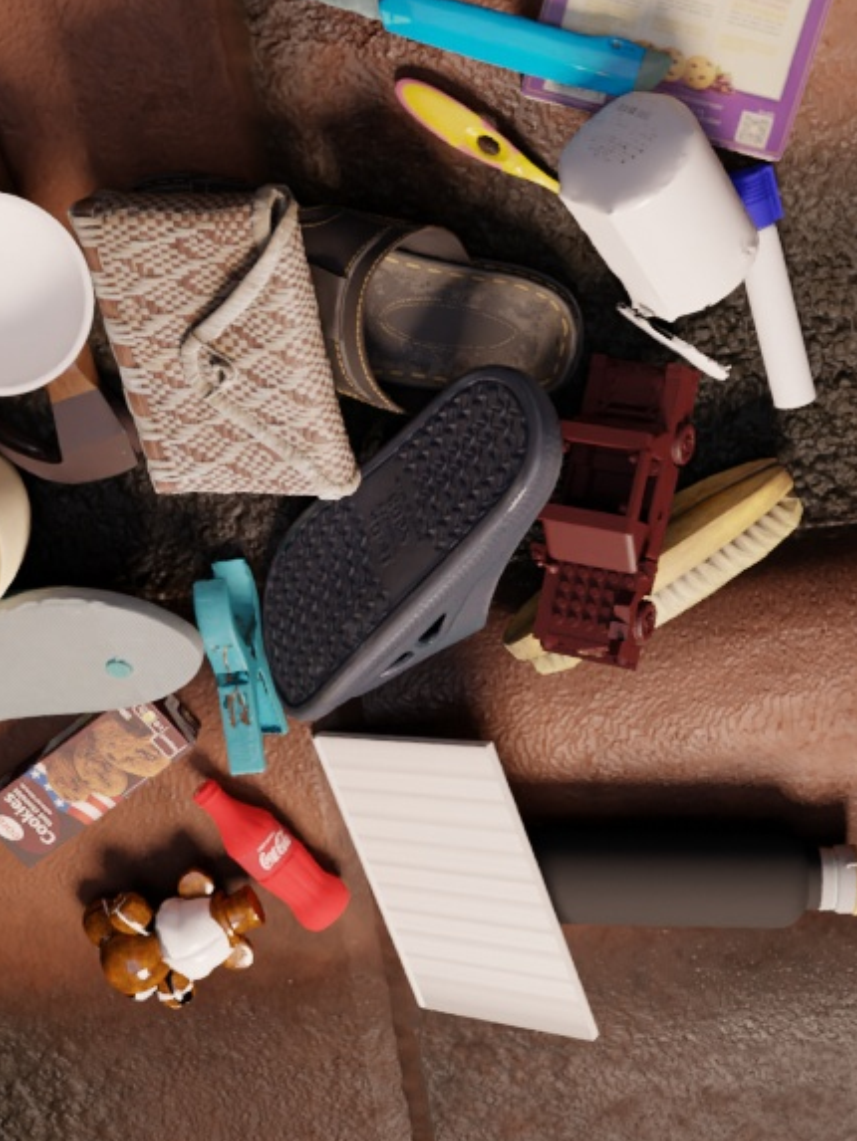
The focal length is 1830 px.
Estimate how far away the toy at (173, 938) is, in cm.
116.9
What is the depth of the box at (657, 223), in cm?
96.8
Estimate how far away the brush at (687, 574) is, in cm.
105.7
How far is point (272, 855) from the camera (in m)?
1.135
